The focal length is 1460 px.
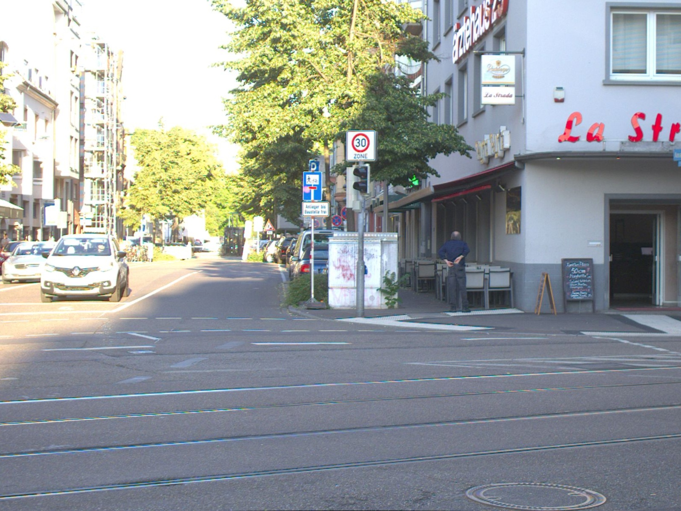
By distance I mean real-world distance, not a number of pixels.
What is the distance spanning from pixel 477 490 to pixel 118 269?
2537 centimetres

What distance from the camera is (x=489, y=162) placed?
37.7m

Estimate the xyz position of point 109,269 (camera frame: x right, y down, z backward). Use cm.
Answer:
(-524, 32, -3311)

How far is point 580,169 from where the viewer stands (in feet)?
98.7

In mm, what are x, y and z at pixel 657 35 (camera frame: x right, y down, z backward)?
(6669, -4596, -30674)

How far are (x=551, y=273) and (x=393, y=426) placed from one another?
18982 millimetres

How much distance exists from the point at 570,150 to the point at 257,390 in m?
17.2

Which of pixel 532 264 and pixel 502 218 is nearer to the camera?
pixel 532 264

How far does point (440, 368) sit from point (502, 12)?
65.4 feet

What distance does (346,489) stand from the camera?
853 centimetres

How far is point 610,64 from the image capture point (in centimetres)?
3005

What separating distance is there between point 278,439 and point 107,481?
2181 millimetres

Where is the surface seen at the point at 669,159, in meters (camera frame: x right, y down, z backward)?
(6.41, -1.86, -28.37)

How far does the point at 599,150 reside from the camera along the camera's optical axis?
30.1 m

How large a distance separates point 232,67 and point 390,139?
640 centimetres

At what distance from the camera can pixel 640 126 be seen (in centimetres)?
3009

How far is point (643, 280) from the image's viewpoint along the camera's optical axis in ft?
125

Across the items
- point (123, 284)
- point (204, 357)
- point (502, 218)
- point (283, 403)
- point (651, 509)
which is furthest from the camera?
point (502, 218)

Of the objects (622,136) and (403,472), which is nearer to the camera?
(403,472)

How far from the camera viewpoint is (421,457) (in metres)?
9.85

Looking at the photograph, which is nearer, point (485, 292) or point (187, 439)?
point (187, 439)

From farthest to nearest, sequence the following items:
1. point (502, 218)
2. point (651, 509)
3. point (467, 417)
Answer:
point (502, 218)
point (467, 417)
point (651, 509)

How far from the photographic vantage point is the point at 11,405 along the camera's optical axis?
12832 mm
